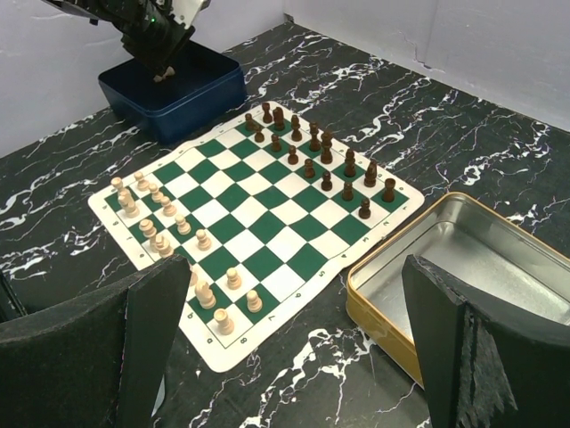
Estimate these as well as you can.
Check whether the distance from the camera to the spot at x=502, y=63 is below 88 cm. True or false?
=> True.
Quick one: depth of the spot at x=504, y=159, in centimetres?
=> 53.5 cm.
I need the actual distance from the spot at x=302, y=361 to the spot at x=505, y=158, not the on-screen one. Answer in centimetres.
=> 40.8 cm.
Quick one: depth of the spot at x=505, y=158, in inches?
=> 21.1 in.
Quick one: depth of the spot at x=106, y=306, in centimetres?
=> 9.4 cm.
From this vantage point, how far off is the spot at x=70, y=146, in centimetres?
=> 64.4 cm.
